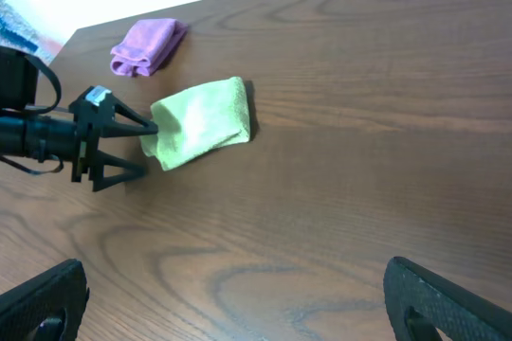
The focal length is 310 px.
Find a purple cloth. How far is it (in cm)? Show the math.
Location: (154, 36)
Endpoints: (120, 74), (170, 18)
Apparent size = √((170 - 120)² + (74 - 18)²) = 75 px
Real size ≈ 15.6 cm
Distance = focal length · real size / apparent size = 310 · 15.6 / 75 = 64.5 cm
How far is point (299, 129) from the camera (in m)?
0.403
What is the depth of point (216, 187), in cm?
41.3
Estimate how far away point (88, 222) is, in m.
0.487
